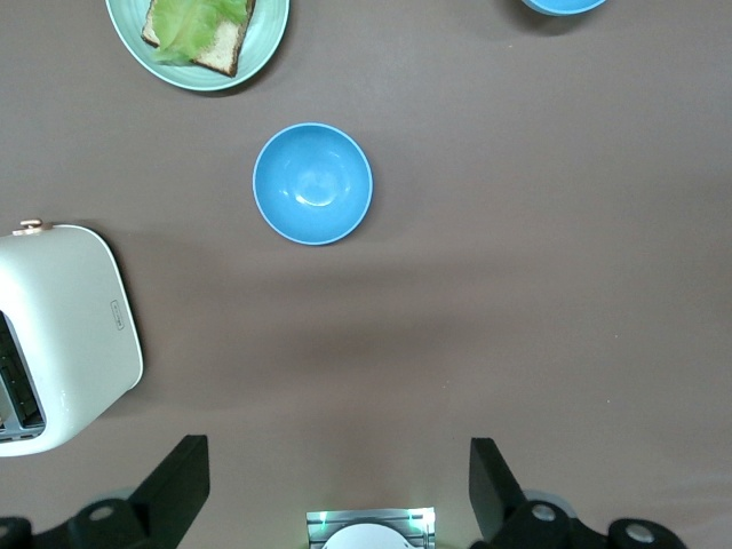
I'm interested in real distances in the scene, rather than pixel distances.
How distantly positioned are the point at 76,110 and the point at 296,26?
28.5cm

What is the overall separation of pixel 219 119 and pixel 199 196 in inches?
3.81

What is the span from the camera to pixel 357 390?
62.2cm

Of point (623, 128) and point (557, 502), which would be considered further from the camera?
point (557, 502)

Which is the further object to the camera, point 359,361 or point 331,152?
point 359,361

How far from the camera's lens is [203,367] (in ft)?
2.02

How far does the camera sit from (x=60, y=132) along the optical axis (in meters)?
0.54

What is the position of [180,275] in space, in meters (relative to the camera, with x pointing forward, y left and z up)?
(0.581, 0.249, 0.006)

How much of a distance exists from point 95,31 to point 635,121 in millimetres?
645

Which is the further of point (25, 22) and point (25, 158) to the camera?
point (25, 158)

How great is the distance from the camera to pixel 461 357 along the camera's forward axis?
1.996 ft

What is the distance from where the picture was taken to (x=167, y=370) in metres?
0.62

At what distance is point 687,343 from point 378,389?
1.411ft

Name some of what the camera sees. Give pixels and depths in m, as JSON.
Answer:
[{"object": "blue bowl", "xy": [312, 183], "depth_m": 0.536}]

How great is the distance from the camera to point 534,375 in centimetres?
61.5

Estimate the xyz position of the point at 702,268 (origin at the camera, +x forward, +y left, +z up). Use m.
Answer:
(0.575, -0.436, 0.015)

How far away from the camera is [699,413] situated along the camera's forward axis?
0.63 metres

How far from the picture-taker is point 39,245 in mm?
469
